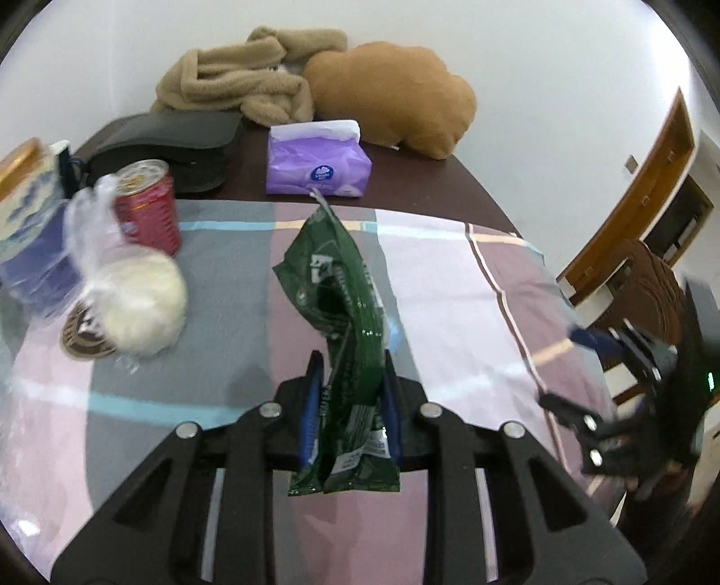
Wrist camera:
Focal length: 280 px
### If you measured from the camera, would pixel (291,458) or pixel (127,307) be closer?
pixel (291,458)

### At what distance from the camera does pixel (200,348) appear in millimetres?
192 mm

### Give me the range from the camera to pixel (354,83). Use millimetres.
425 mm

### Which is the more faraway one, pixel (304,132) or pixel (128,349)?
pixel (304,132)

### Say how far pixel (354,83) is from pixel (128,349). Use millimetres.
548 mm

